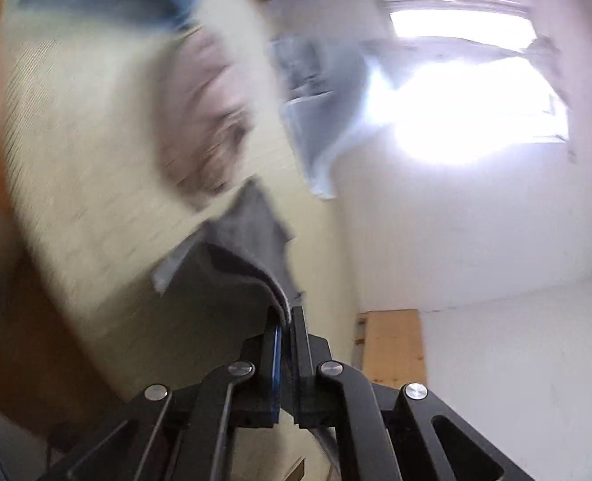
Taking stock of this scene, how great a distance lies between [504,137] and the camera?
1.221 m

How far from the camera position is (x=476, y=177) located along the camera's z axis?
135.4cm

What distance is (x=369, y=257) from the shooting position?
1.755m

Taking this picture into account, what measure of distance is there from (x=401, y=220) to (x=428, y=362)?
90.2cm

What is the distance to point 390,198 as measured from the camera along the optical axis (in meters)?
1.562

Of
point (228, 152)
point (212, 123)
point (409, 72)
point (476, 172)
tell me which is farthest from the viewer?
point (476, 172)

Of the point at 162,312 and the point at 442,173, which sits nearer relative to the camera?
the point at 162,312

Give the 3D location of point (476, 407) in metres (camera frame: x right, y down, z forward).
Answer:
(0.984, 0.884, 1.017)

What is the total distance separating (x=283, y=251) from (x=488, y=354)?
152.6cm

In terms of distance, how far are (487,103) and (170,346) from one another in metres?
1.849

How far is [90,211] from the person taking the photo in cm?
23.4

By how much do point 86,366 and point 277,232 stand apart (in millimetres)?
538

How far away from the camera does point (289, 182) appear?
33.31 inches

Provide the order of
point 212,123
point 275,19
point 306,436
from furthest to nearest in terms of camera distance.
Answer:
point 275,19, point 306,436, point 212,123

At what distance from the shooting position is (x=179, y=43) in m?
0.369

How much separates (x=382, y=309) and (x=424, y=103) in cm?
142.4

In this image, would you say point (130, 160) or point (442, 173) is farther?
point (442, 173)

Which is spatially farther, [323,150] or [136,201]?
[323,150]

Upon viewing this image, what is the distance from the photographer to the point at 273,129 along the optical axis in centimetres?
77.3

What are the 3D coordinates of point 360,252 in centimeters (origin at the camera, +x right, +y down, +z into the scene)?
(42.3, 8.1, 175.6)

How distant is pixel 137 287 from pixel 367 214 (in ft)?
4.947

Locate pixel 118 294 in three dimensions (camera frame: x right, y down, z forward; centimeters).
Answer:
(-20.2, 6.2, 26.1)

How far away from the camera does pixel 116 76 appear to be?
0.839ft
